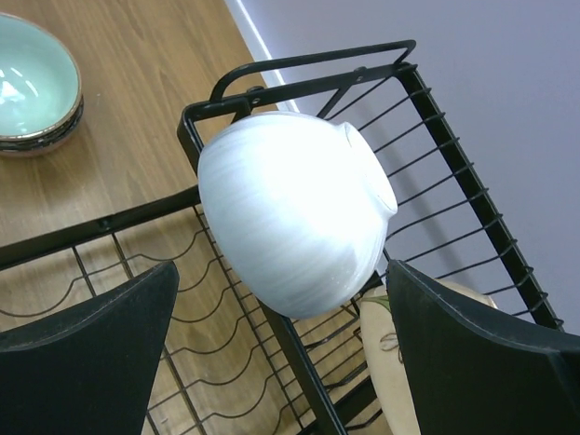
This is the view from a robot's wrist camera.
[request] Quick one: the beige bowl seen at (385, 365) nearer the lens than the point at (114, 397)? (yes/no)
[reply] No
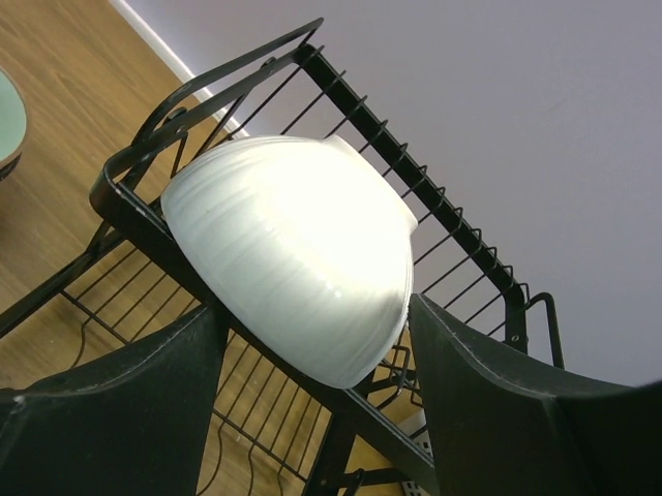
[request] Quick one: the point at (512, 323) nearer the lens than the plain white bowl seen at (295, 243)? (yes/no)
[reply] No
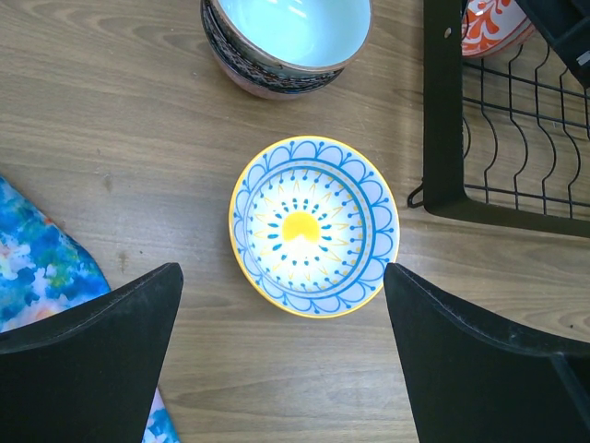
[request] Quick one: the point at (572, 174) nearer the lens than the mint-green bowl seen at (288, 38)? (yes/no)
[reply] No
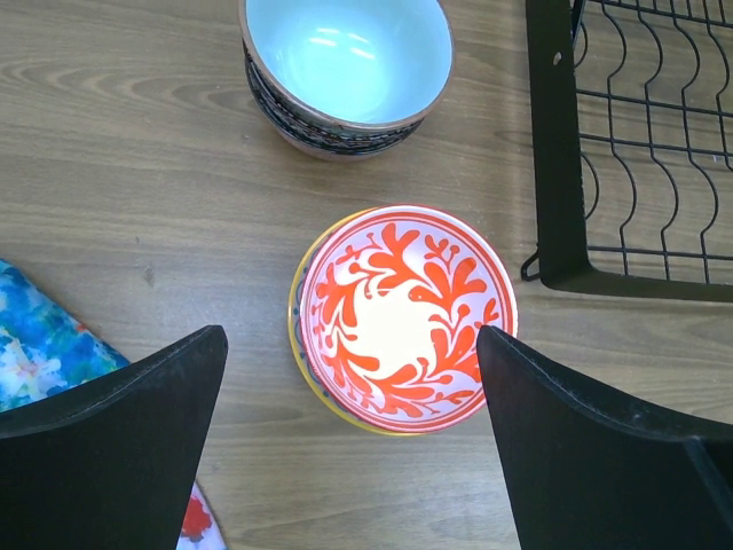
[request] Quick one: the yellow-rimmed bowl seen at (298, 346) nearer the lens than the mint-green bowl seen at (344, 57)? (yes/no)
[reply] Yes
